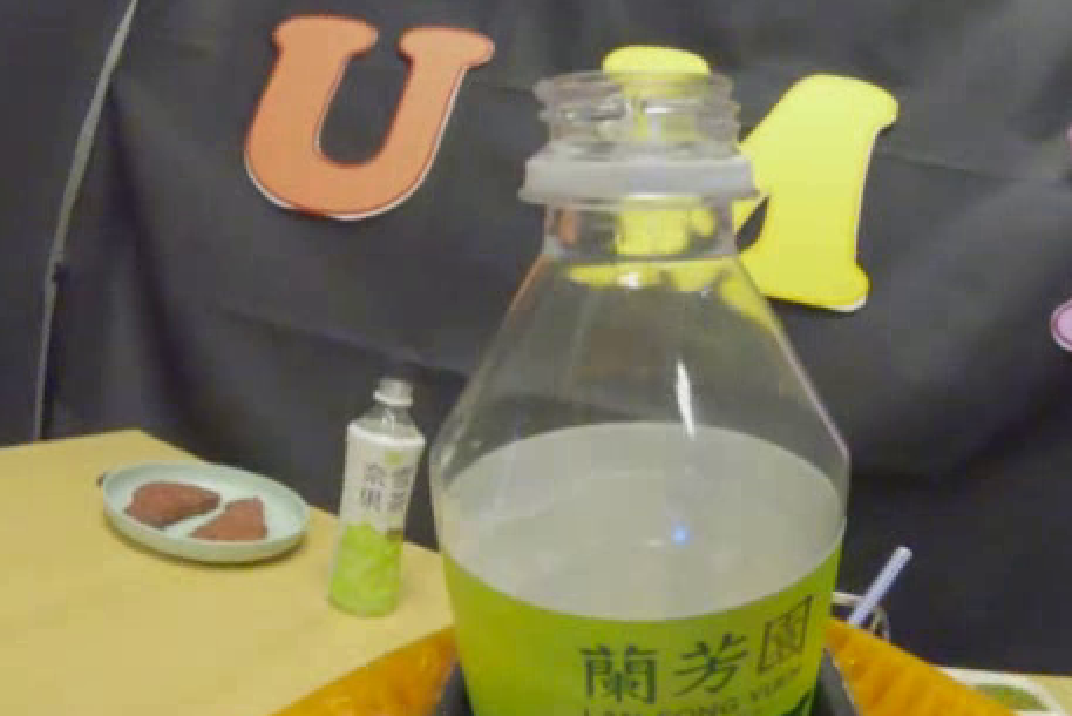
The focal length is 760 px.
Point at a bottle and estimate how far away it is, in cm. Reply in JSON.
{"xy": [643, 458], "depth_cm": 9.5}
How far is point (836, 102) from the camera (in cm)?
77.5
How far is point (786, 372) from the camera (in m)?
0.108
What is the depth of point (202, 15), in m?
0.868
